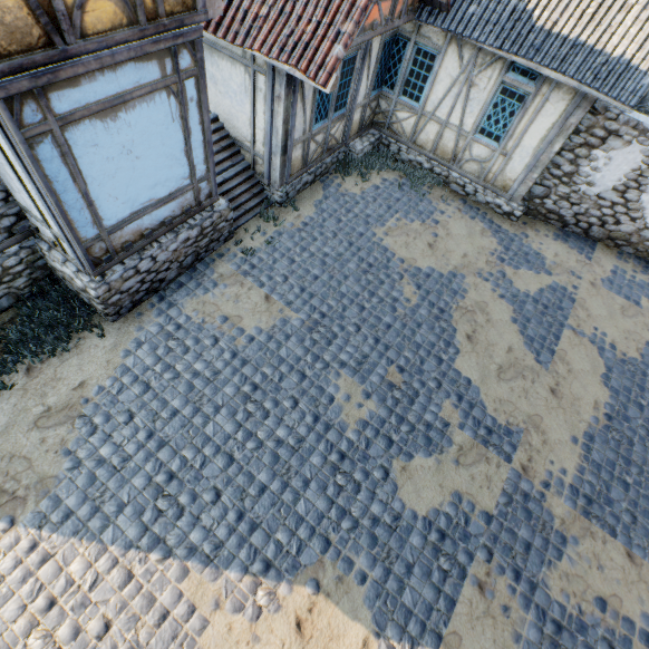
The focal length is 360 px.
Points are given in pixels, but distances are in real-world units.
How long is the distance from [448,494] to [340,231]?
6440mm

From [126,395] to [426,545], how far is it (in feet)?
18.4

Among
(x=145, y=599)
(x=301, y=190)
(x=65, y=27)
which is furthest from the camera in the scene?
(x=301, y=190)

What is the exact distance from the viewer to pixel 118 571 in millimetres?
4752

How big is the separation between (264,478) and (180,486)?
4.35ft

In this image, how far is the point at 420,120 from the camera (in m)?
10.7

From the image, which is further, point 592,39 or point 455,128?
point 455,128

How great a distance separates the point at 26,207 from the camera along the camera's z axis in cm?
582

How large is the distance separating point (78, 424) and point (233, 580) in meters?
3.50

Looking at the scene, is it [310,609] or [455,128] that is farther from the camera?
[455,128]

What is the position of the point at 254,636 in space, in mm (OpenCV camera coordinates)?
(-944, 4209, 4635)

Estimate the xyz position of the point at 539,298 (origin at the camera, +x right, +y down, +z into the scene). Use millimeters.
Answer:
(5369, -638, 9163)

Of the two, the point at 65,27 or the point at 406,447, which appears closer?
the point at 65,27

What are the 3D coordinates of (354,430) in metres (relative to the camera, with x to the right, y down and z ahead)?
(0.53, 1.95, 6.45)

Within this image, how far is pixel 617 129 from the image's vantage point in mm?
8774

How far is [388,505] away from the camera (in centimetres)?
585

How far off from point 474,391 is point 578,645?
4.03m

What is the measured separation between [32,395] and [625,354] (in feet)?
40.4

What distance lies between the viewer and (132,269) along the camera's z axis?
21.2 ft

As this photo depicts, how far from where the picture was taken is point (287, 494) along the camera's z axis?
18.6 feet

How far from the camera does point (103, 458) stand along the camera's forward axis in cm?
549

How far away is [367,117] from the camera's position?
10989 mm

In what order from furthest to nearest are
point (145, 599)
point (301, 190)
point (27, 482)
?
1. point (301, 190)
2. point (27, 482)
3. point (145, 599)
